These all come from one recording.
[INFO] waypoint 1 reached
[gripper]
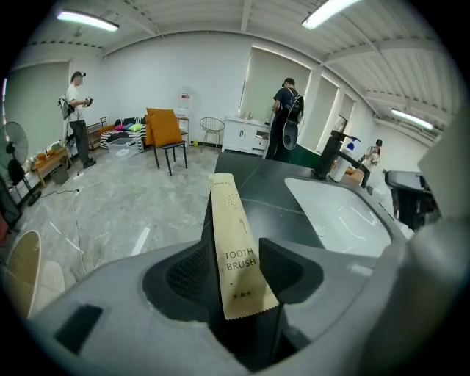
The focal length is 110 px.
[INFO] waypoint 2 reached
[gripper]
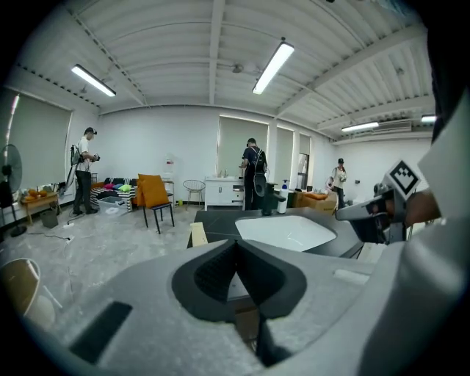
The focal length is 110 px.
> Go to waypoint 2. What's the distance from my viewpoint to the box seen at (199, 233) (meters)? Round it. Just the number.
0.4
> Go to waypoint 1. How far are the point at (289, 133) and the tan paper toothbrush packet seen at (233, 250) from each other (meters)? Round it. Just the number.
2.1
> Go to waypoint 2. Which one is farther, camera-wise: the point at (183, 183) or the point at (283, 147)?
point at (283, 147)
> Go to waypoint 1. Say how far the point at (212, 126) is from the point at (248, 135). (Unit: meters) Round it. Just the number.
0.9
